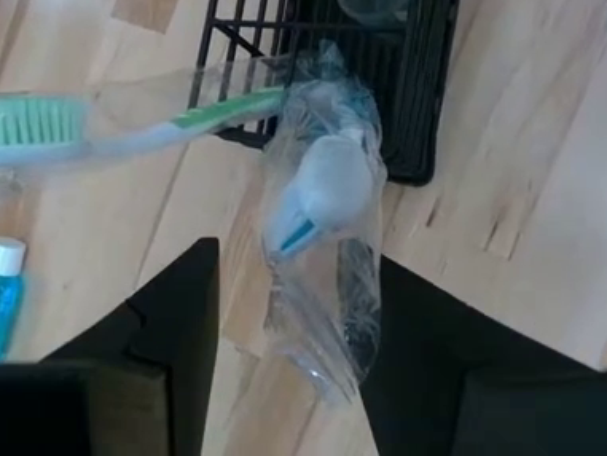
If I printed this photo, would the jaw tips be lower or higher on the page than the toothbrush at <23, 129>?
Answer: In the photo, the jaw tips appear lower than the toothbrush at <23, 129>.
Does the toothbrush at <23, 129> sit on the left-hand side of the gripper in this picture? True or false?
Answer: True.
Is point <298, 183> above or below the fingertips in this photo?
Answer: Point <298, 183> appears above the fingertips in the photo.
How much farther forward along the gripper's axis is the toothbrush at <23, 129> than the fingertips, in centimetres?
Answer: Looks like 1.5cm.
